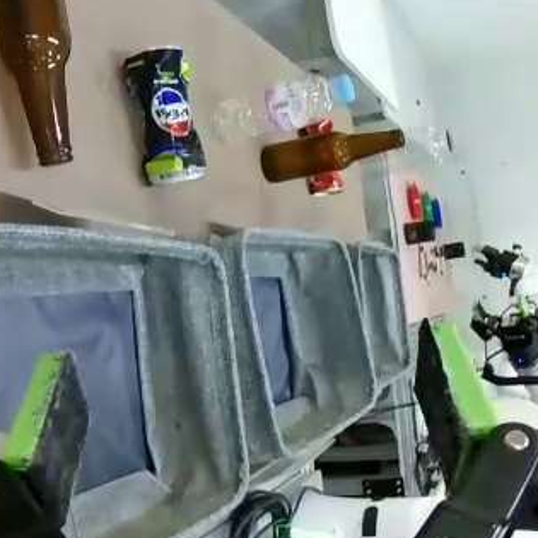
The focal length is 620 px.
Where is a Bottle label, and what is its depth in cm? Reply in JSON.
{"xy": [286, 103], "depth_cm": 68.5}
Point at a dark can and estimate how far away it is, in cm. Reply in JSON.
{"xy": [157, 74], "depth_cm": 56.1}
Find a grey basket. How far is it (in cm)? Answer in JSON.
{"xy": [130, 521], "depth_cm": 45.0}
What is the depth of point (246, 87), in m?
0.835
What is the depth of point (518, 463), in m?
0.088
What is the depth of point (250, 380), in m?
0.530
